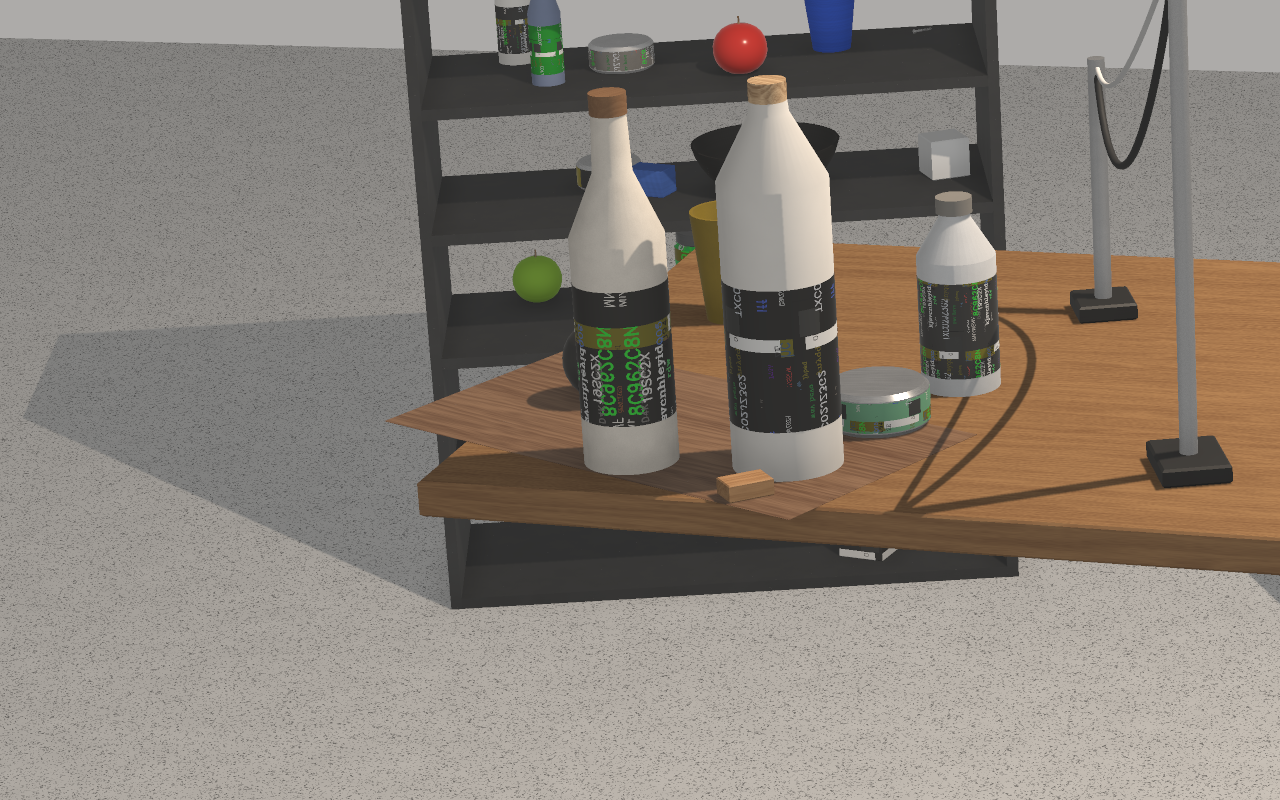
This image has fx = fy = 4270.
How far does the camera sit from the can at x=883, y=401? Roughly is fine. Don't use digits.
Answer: three hundred thirty-nine centimetres
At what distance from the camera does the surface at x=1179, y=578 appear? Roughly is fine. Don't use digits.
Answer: five hundred fifty-two centimetres
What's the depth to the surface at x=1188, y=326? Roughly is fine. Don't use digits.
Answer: three hundred twenty-four centimetres
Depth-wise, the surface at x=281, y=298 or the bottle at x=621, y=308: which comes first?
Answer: the bottle at x=621, y=308
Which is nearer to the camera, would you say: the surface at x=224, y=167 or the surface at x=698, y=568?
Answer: the surface at x=698, y=568
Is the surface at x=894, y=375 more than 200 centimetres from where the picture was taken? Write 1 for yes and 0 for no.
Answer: 1
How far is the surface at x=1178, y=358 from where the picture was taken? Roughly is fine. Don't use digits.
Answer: three hundred twenty-five centimetres
